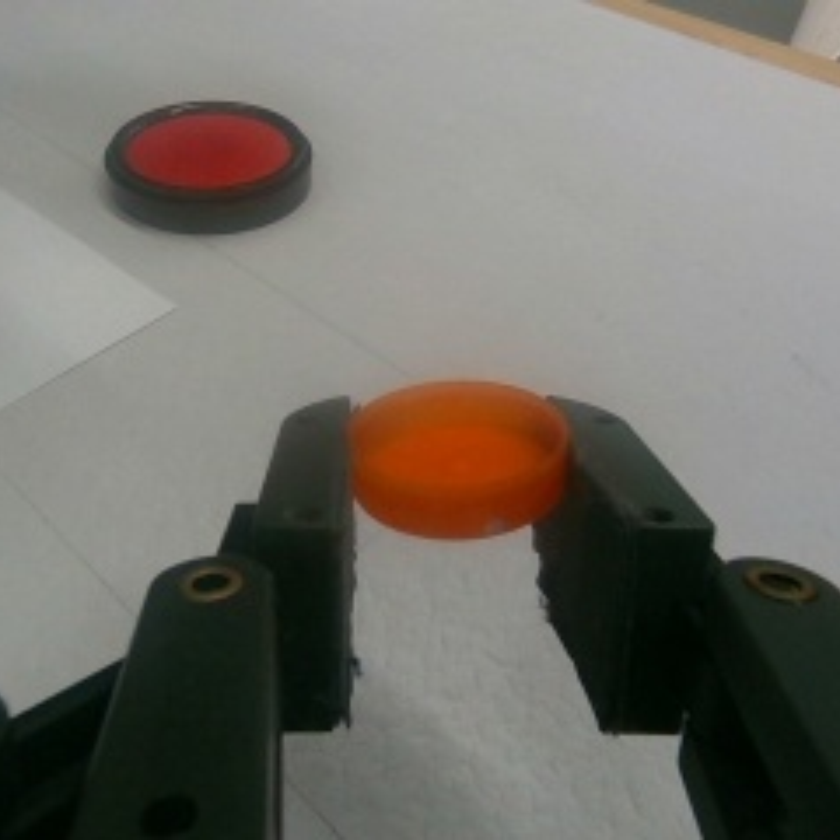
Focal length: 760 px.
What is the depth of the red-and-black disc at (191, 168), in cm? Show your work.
True size ≈ 6.6 cm
Opposite edges: (106, 168), (309, 168)
Apparent size = 309 - 106 = 203 px
Distance = focal length * true size / apparent size = 760 * 6.6 / 203 = 24.7 cm
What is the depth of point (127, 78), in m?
0.319
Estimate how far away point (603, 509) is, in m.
0.078
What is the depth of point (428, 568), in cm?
16.2
